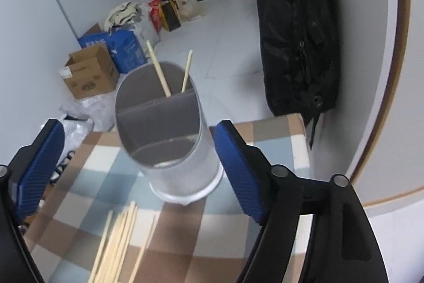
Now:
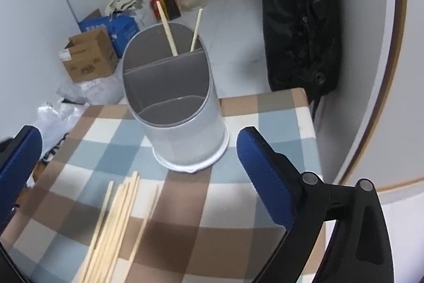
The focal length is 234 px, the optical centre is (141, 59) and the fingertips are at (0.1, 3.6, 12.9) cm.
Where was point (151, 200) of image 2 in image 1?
[148, 230]
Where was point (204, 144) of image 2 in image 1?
[198, 179]
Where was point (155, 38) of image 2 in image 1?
[147, 77]
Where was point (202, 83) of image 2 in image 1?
[193, 124]
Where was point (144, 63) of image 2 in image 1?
[137, 103]
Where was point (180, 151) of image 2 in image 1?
[174, 187]
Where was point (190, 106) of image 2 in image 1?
[183, 147]
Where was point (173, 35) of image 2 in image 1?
[164, 74]
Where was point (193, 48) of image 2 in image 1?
[184, 88]
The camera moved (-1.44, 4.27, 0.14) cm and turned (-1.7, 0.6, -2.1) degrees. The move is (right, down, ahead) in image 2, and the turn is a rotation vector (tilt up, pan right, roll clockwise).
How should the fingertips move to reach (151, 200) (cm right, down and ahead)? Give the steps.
Same point in image 1: (148, 230)
Lens distortion: too large to triangulate
Estimated depth: about 26.7 cm
Right of the camera: about 1.4 cm
Down from the camera: about 18.4 cm
From the fingertips = (right, down, depth) - fingertips = (1.4, 18.4, 26.7) - (0.1, 3.6, 12.9) = (1.3, 14.8, 13.8) cm
Between the fingers? no
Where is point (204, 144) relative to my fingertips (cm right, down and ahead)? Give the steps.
Same point in image 1: (198, 179)
Lens distortion: too large to triangulate
Estimated depth: about 26.4 cm
Right of the camera: about 7.8 cm
Down from the camera: about 10.3 cm
From the fingertips = (right, down, depth) - fingertips = (7.8, 10.3, 26.4) - (0.1, 3.6, 12.9) = (7.7, 6.7, 13.5) cm
Between the fingers? no
